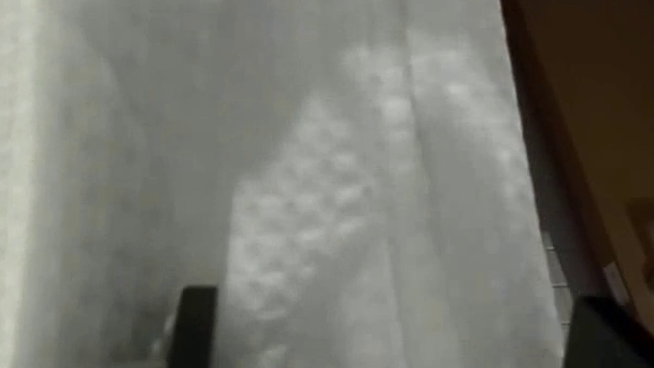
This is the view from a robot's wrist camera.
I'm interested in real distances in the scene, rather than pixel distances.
Based on this photo, what's the distance between point (344, 280) and point (227, 54)? Answer: 0.070 m
I'm trying to tell which is farther from the camera, point (570, 48) or point (344, 280). Answer: point (570, 48)
Is it the case that point (233, 272) lies farther from the camera than point (645, 192)? (Y/N) Answer: N
Now find how far point (645, 192) is from point (570, 48). Answer: 0.362 m
What's the range from the camera to point (437, 38)? Answer: 0.240 m
What depth does the camera see point (227, 54) at? Answer: 0.218 m
